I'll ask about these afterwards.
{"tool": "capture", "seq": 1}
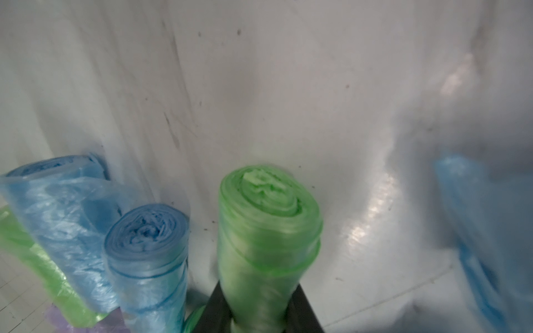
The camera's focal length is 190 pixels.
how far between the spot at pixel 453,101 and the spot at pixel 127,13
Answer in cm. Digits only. 11.3
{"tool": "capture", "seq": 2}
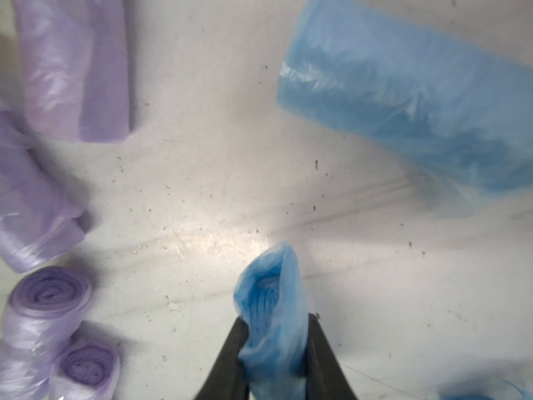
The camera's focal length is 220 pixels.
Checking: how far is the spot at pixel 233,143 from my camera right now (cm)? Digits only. 11.5
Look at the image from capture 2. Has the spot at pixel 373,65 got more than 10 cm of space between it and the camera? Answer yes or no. no
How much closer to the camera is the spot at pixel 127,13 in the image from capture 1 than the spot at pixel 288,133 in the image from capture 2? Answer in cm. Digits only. 3.9
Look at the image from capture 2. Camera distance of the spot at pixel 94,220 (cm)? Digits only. 13.9
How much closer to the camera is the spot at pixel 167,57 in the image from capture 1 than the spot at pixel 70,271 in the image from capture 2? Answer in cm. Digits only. 7.3
